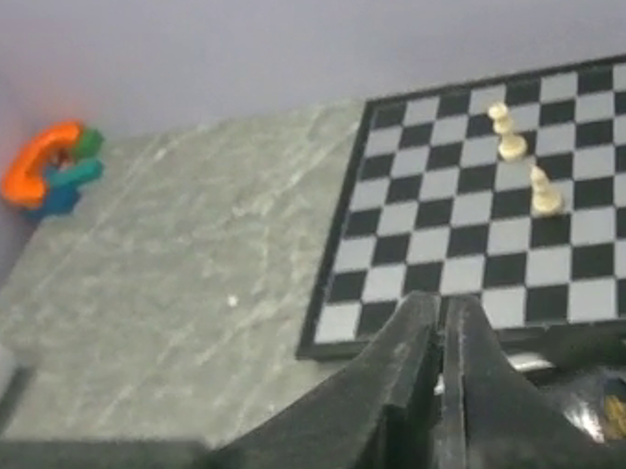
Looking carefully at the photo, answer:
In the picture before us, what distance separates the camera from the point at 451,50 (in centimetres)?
82.4

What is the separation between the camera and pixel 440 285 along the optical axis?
655 millimetres

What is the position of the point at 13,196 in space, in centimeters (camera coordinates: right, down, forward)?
(-34.2, -4.6, 102.1)

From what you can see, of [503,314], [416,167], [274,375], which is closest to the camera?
[503,314]

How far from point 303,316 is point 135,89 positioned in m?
0.421

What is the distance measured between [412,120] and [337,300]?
215 mm

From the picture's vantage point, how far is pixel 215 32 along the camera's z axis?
2.958ft

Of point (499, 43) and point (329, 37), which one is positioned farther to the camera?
point (329, 37)

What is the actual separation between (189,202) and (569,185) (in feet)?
1.430

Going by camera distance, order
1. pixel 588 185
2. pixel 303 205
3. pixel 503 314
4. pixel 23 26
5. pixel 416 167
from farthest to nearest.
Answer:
pixel 23 26 → pixel 303 205 → pixel 416 167 → pixel 588 185 → pixel 503 314

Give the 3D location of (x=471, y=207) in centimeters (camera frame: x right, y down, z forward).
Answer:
(14.0, -2.3, 69.2)

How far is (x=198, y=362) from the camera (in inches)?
29.76

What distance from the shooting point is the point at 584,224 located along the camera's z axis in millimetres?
624

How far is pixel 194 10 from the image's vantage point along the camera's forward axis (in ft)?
2.902

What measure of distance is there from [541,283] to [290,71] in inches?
16.73

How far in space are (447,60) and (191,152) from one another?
326mm

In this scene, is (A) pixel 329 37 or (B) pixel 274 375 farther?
(A) pixel 329 37

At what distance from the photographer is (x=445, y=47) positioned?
82.4 centimetres

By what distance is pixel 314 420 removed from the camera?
8.8 cm

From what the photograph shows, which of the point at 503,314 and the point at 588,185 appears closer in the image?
the point at 503,314

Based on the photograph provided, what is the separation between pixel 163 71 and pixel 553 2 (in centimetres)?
46.0

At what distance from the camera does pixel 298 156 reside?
88.4 cm

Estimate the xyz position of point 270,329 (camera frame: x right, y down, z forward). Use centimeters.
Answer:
(-3.4, 8.5, 74.2)
